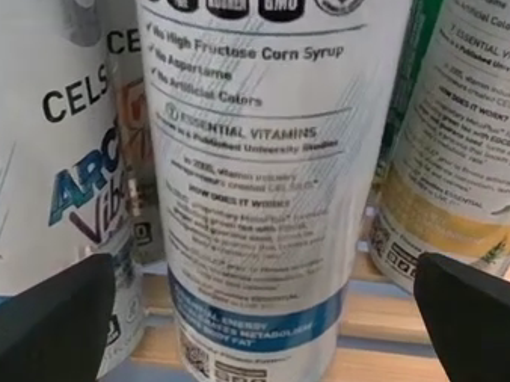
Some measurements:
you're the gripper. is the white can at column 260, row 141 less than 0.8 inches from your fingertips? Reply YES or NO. NO
